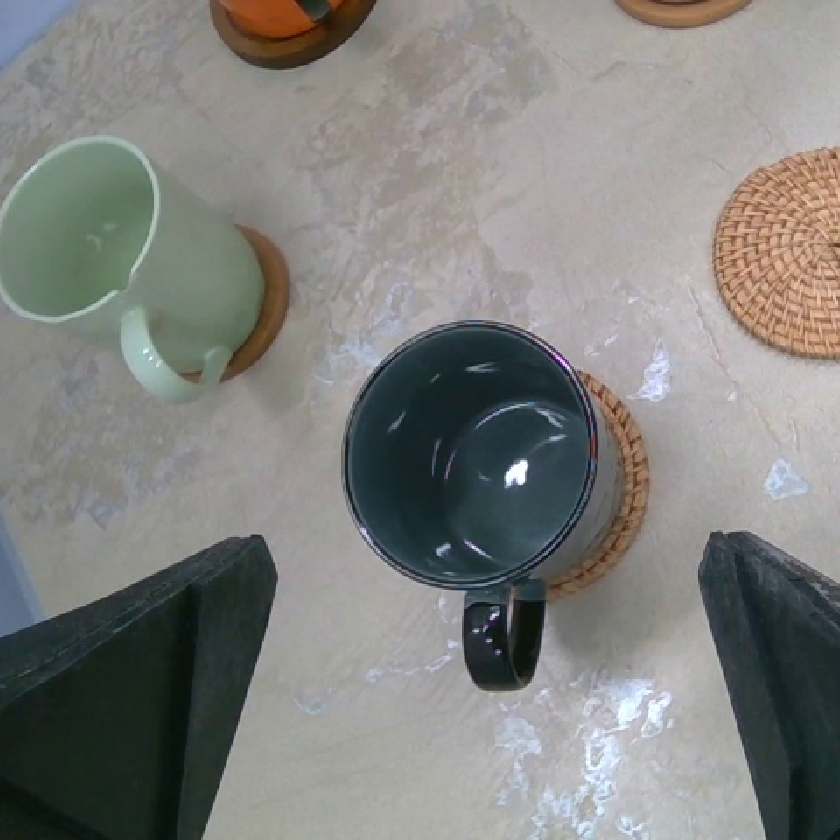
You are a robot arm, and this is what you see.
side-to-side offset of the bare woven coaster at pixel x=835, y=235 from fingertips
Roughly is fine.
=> 0.14 m right
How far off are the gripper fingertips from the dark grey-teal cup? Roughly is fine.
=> 0.19 m
